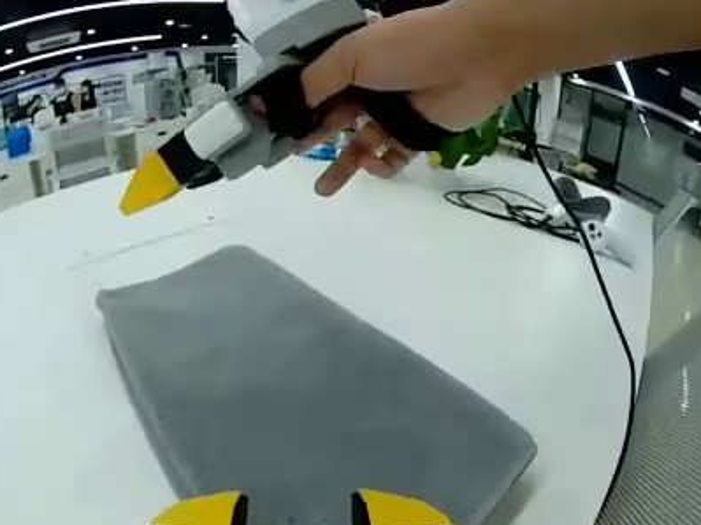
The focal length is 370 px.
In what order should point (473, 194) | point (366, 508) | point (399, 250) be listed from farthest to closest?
point (473, 194) → point (399, 250) → point (366, 508)

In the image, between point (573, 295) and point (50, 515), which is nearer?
point (50, 515)

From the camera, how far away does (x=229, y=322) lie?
0.30 metres

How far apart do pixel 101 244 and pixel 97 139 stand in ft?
7.68

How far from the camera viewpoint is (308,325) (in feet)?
0.99

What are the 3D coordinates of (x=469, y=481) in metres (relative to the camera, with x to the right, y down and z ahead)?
(0.067, 0.113, 0.165)

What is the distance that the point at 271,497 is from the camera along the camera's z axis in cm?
16.4

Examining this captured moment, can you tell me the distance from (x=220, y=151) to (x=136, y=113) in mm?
4052

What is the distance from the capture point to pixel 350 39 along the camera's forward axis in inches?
6.84

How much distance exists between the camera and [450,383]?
9.15 inches

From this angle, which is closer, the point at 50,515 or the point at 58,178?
the point at 50,515

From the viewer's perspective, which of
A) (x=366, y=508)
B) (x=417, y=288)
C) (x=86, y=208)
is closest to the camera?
(x=366, y=508)

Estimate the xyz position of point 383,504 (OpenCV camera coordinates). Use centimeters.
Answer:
(1.1, 6.7, 8.8)

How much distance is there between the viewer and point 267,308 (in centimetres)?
32.5

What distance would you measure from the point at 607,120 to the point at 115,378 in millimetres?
7295

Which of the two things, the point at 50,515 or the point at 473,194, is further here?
the point at 473,194

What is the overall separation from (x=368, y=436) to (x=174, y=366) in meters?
0.16

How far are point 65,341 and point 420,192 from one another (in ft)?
2.33

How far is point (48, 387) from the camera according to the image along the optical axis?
8.46 inches

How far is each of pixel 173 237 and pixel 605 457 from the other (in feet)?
1.85

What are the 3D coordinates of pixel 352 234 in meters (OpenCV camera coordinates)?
(0.003, -0.041, 0.538)

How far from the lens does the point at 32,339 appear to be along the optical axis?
0.26 m

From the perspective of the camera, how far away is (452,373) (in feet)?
0.94
